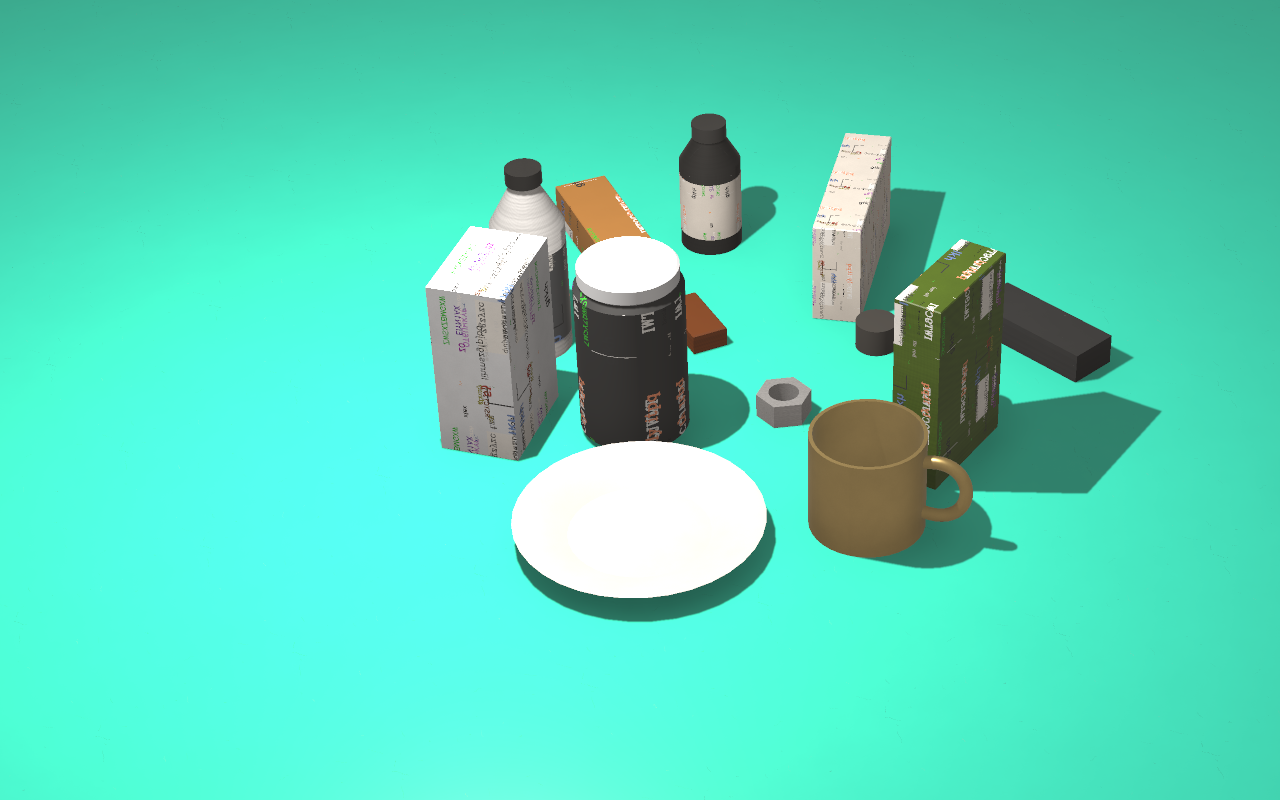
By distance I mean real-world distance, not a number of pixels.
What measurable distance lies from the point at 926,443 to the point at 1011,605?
132 millimetres

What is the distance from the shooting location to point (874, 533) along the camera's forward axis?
188.7 centimetres

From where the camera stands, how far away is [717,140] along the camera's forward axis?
2200mm

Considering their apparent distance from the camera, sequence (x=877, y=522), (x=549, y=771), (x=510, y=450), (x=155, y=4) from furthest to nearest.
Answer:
(x=155, y=4) → (x=510, y=450) → (x=877, y=522) → (x=549, y=771)

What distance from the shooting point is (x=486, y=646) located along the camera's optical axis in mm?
1835

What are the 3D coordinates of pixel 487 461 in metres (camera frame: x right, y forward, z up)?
(-0.119, 2.016, -0.048)

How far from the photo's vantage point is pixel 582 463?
1.983 m

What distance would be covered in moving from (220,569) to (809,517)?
44.0 cm

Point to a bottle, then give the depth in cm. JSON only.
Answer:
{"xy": [710, 189], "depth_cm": 221.2}

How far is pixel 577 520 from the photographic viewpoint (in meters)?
1.944

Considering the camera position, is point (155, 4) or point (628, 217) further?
point (155, 4)

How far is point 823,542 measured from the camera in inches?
75.29

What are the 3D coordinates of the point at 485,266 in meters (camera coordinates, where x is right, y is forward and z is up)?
(-0.118, 1.965, 0.102)

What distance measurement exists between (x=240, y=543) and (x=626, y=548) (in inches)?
11.52

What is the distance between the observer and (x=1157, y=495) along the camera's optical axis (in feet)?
6.388

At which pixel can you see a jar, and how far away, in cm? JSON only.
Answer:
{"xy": [631, 341], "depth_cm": 195.0}

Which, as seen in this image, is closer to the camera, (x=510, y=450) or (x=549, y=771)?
(x=549, y=771)

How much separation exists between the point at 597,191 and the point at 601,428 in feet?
1.118

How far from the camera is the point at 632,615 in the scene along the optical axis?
1.857 meters
